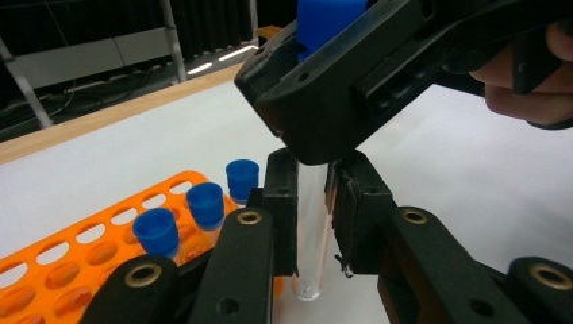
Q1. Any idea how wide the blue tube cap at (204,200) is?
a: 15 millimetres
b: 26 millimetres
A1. a

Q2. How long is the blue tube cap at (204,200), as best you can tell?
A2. 22 millimetres

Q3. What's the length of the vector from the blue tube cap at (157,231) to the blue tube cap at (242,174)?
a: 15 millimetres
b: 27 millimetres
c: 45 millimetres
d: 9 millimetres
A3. c

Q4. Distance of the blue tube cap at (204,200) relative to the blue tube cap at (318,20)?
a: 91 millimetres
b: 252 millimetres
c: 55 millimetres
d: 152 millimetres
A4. a

